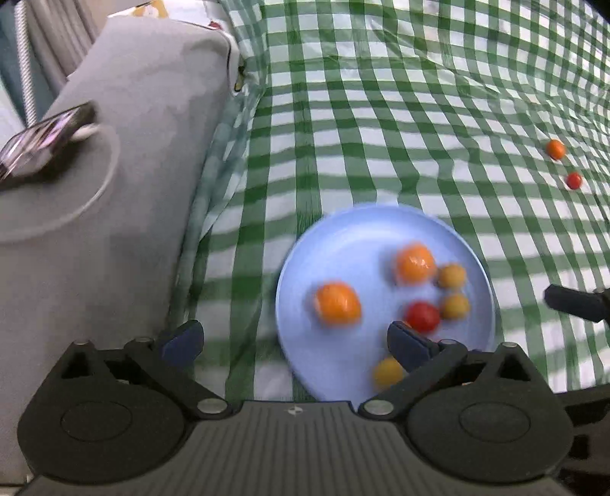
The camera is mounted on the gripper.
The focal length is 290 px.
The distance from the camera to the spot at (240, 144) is 340mm.
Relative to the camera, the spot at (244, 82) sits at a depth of 377mm.
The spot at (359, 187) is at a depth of 294mm.
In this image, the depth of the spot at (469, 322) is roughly 218mm.
